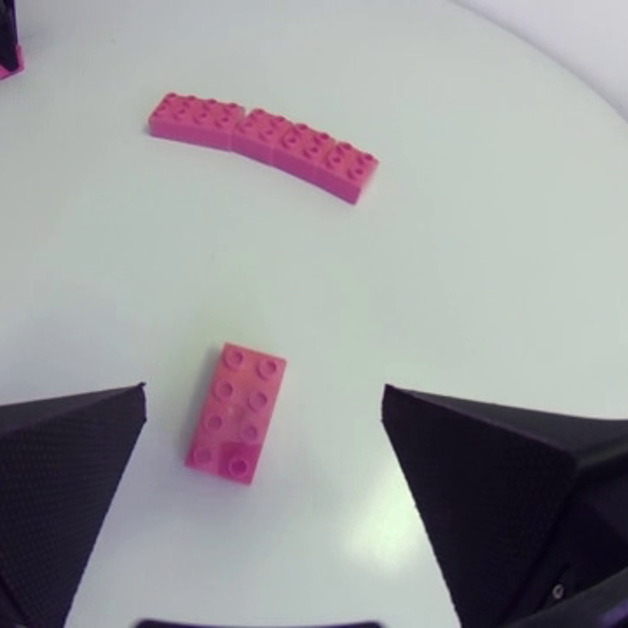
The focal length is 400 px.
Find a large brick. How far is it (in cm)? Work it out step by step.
Pixel: (236, 410)
Edge pixels: (201, 403), (269, 424)
Apparent size = sqrt((269 - 201)**2 + (424 - 403)**2) = 71 px
Physical size ~ 3.2 cm
Depth = focal length * physical size / apparent size = 400 * 3.2 / 71 = 18.0 cm
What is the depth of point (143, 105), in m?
0.285
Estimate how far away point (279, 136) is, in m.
0.249
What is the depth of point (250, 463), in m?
0.163
